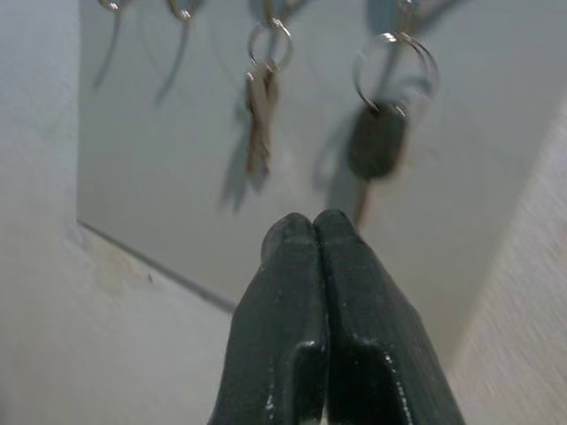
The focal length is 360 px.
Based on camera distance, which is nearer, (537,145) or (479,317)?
(537,145)

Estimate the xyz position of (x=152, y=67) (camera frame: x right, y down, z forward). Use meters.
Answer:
(-0.082, -0.089, 0.224)

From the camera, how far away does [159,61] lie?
0.721 ft

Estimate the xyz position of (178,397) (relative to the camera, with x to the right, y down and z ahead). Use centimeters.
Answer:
(-8.4, 15.2, 28.5)

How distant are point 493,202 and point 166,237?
7.93 inches

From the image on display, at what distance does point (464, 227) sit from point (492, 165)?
2.9 cm

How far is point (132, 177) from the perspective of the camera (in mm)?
257

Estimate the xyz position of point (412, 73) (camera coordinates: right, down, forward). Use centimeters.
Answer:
(5.3, -5.6, 14.7)

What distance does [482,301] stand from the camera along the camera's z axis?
0.159m

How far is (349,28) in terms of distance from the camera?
157 mm

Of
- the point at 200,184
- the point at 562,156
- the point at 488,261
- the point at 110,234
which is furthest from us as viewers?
the point at 110,234

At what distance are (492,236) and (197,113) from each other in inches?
6.64

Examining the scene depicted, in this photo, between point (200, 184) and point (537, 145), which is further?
point (200, 184)

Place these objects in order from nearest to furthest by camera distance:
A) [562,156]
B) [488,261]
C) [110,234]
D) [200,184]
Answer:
[562,156] < [488,261] < [200,184] < [110,234]

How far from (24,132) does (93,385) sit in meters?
0.246

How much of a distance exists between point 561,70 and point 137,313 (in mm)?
305

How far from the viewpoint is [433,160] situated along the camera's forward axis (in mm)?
152

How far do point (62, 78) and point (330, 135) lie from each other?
225 mm

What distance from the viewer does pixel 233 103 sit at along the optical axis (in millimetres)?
198

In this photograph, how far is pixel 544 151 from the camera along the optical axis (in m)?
0.135

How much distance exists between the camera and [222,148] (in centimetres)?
21.0

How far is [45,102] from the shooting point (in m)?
0.288

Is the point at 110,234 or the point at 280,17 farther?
the point at 110,234
